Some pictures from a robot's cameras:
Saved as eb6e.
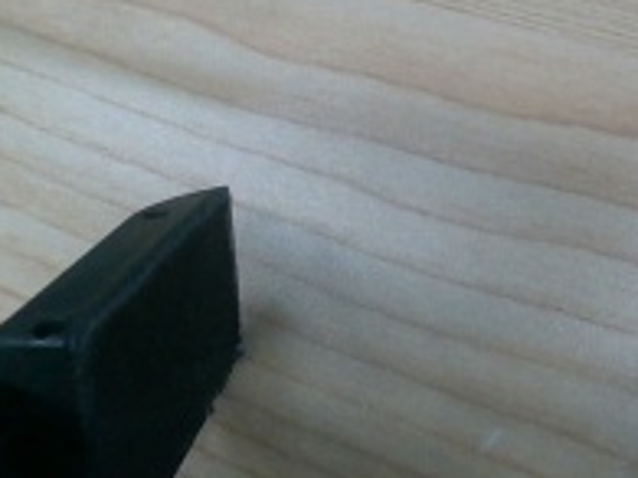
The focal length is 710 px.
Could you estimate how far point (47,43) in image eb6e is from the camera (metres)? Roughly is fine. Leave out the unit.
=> 0.14
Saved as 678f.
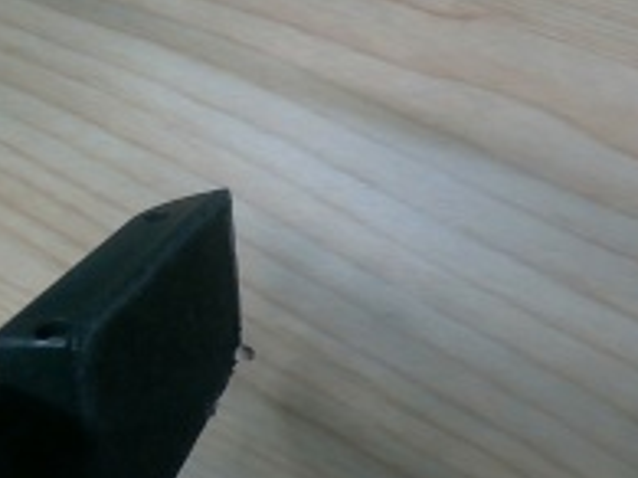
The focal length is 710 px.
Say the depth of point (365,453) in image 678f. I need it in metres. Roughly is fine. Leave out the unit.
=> 0.11
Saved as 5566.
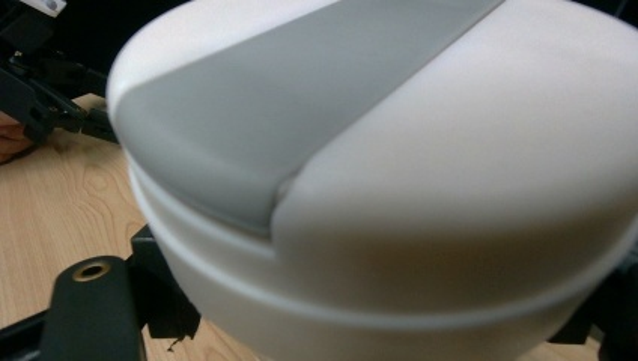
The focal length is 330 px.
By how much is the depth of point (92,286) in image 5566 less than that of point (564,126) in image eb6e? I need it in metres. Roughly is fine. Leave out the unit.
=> 0.05
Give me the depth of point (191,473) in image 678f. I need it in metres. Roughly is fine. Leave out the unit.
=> 0.11
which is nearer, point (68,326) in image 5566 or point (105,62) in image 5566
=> point (68,326) in image 5566
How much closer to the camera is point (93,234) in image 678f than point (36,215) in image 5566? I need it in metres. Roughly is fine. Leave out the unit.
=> 0.11
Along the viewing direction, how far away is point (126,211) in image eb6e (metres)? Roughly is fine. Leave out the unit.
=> 0.12
